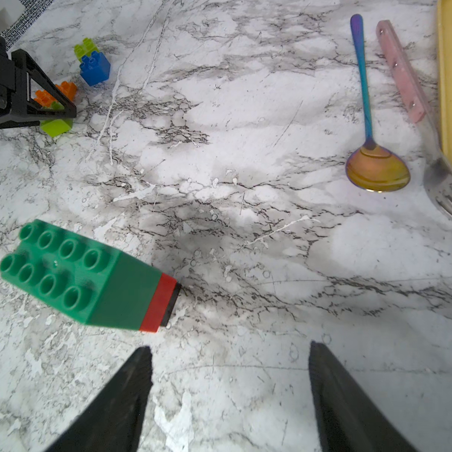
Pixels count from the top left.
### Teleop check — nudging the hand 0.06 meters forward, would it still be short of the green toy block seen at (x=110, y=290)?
No.

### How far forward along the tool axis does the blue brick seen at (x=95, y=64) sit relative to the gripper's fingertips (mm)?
342 millimeters.

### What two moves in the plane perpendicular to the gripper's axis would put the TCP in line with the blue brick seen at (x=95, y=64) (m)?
0.189 meters to the left; 0.110 meters up.

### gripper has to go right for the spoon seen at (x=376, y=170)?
Yes.

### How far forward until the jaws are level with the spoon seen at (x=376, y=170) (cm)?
11.4 centimeters.

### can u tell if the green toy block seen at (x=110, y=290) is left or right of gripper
Left.

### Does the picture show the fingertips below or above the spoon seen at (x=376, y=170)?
Below.

